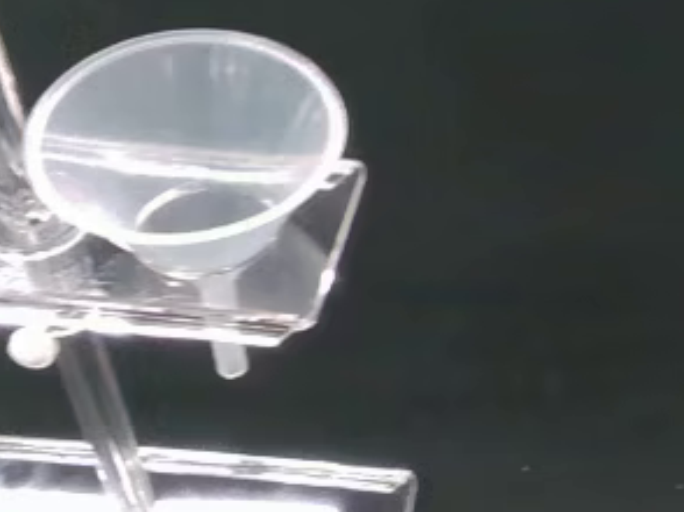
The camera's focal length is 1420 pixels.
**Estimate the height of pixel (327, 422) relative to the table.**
0.0 centimeters

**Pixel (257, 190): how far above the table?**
19.2 centimeters

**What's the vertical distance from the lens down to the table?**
45.6 centimeters

